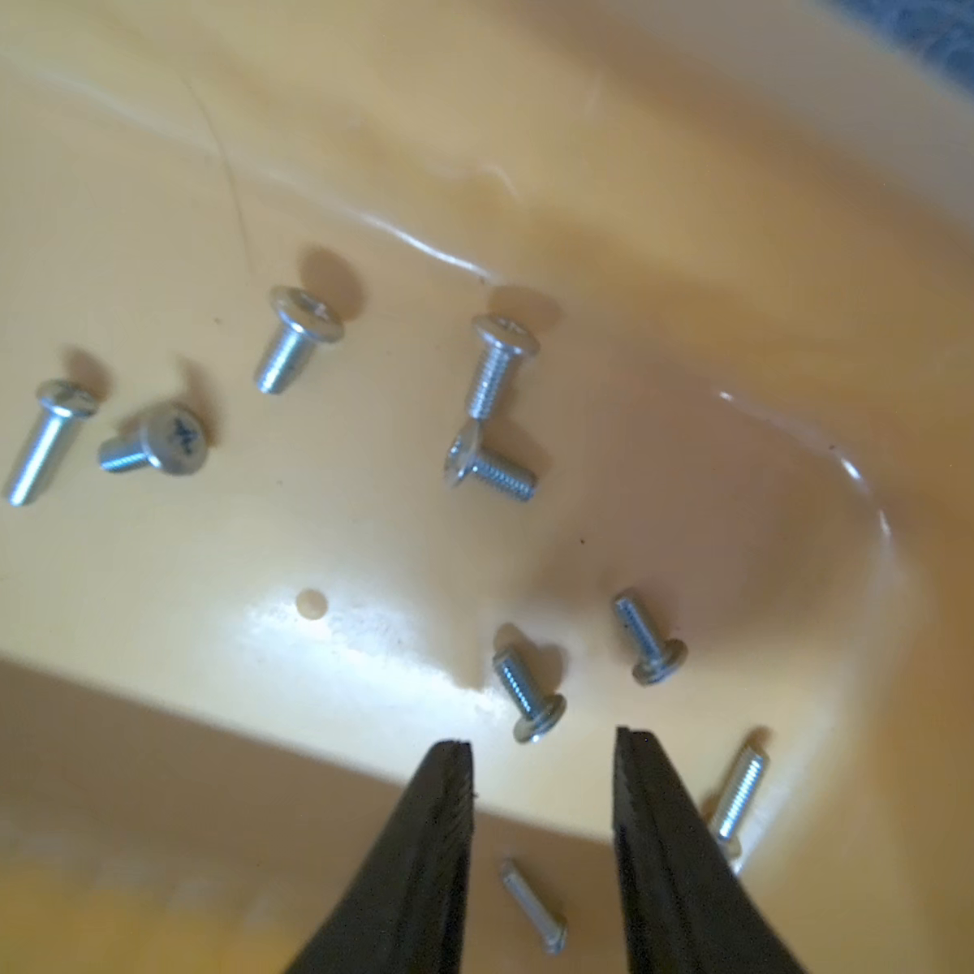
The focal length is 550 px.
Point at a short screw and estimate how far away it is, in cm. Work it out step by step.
Position in the image: (661, 654)
Opposite edges: (616, 614), (671, 673)
Apparent span = sqrt((671 - 616)^2 + (673 - 614)^2) = 81 px
Physical span: about 1.5 cm
Depth = focal length * physical span / apparent span = 550 * 1.5 / 81 = 10.2 cm
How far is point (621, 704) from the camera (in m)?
0.113
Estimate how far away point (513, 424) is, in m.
0.096
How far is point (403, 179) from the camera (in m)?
0.084
